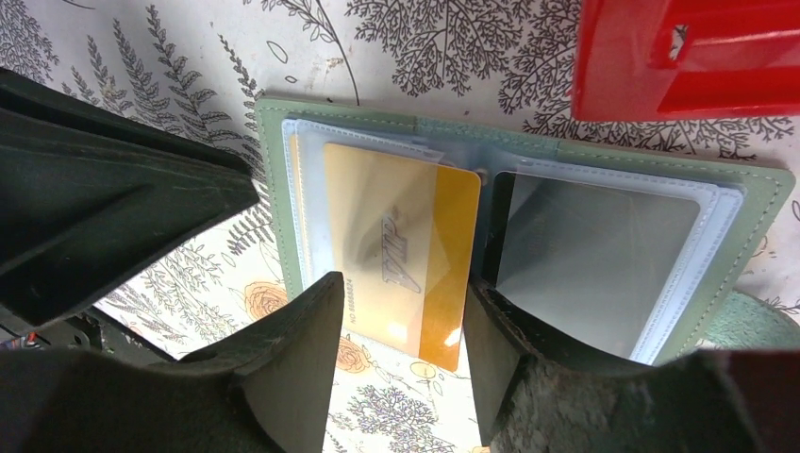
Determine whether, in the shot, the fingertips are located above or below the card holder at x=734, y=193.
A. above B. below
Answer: B
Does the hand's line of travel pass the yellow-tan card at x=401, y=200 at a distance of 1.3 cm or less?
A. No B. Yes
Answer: A
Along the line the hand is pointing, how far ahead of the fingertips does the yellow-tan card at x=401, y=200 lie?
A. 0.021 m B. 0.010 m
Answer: B
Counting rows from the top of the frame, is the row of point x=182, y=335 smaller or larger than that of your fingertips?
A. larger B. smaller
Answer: A
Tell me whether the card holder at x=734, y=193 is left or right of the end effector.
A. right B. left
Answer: A
